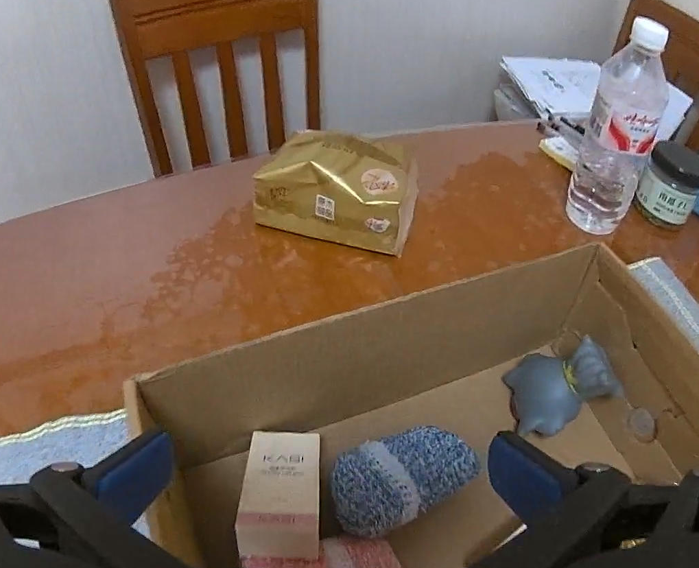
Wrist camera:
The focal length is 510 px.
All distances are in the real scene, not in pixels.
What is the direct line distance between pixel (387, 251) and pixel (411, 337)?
around 15.8 centimetres

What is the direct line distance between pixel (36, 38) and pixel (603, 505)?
around 100.4 centimetres

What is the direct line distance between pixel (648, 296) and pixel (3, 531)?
around 31.1 centimetres

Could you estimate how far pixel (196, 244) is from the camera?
around 43.3 centimetres

